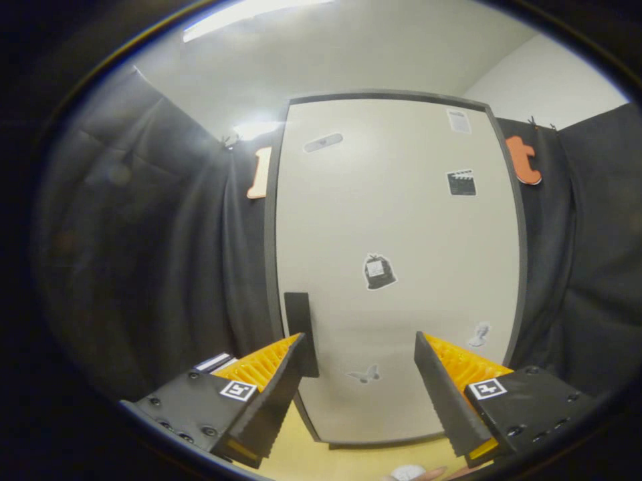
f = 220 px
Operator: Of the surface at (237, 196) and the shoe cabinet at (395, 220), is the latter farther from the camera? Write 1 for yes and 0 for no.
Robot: 0
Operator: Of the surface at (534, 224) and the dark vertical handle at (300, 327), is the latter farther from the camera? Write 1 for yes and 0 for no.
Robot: 0
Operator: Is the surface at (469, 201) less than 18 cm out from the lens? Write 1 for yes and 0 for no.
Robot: 0
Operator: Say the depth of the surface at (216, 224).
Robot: About 94.6 cm.
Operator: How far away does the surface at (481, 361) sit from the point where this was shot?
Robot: About 7.3 cm.
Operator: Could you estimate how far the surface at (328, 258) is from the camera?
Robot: About 26.2 cm.
